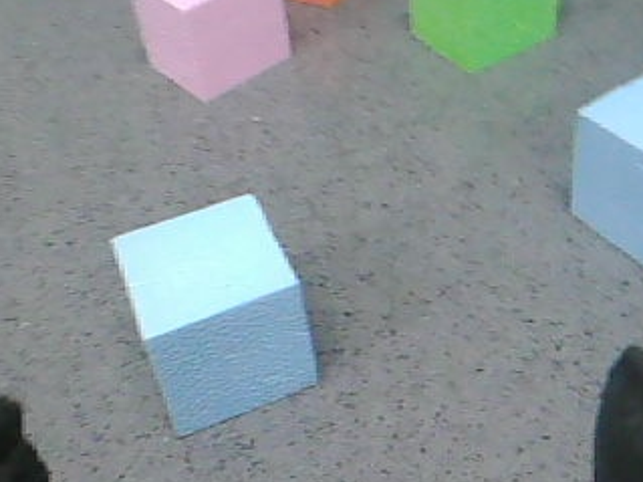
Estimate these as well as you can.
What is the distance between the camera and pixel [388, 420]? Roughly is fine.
Pixel [388, 420] sits about 0.38 metres away.

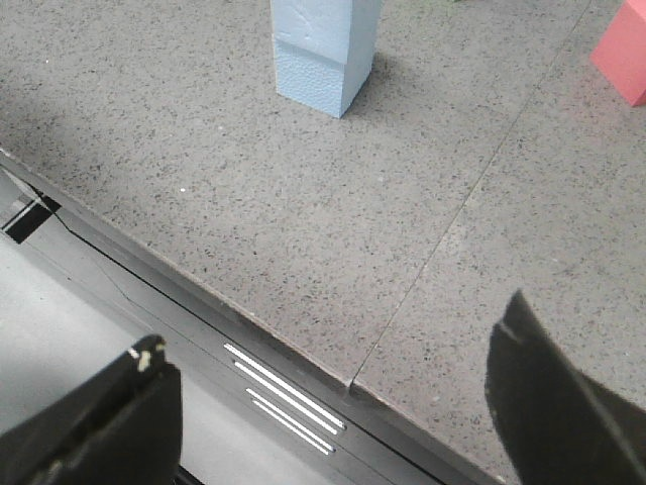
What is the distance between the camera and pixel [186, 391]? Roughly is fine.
Pixel [186, 391] sits about 1.13 metres away.

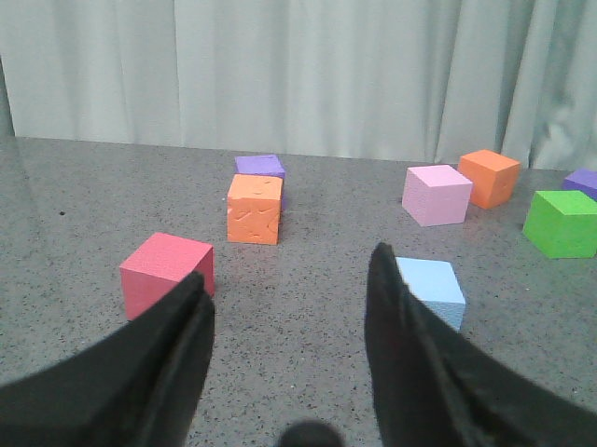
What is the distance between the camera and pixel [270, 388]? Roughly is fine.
Pixel [270, 388] sits about 0.37 metres away.

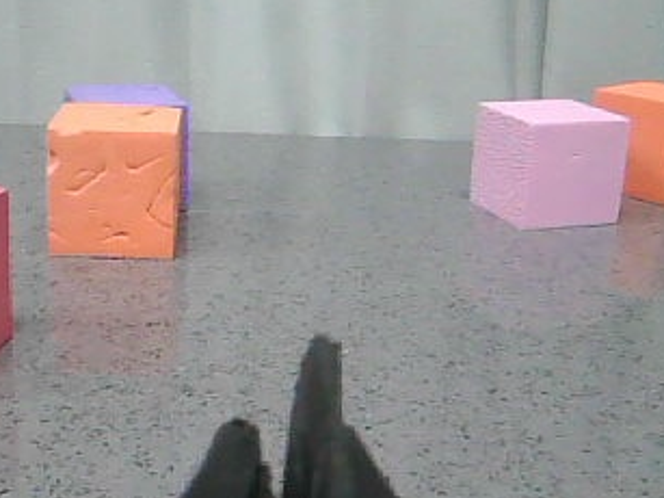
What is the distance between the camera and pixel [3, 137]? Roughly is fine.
Pixel [3, 137] sits about 0.73 metres away.

